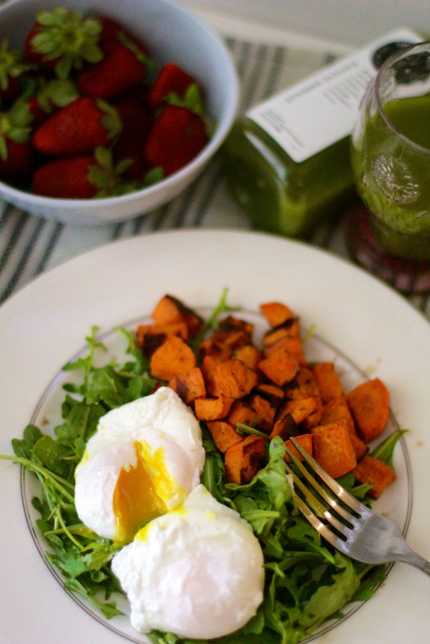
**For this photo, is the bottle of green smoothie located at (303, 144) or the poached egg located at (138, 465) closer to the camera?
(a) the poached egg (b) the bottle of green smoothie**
a

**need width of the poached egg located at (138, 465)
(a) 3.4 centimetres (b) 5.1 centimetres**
b

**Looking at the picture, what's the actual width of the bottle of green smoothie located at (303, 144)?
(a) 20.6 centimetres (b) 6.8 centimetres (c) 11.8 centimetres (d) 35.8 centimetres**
b

